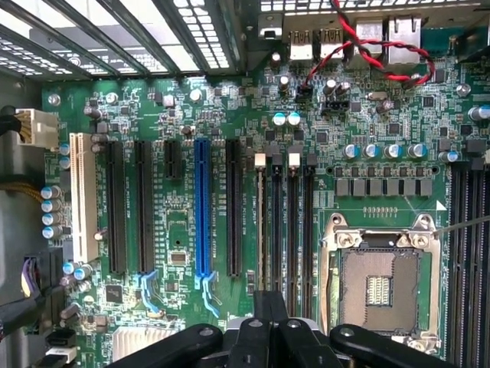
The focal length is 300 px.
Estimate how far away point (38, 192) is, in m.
0.206
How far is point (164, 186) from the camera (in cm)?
20.6
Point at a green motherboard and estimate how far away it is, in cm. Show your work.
Position in the image: (249, 188)
Opposite edges: (63, 218), (450, 206)
Apparent size = sqrt((450 - 63)**2 + (218 - 206)**2) = 387 px
Physical size ~ 26.1 cm
Depth = focal length * physical size / apparent size = 300 * 26.1 / 387 = 20.2 cm
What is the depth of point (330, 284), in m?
0.199
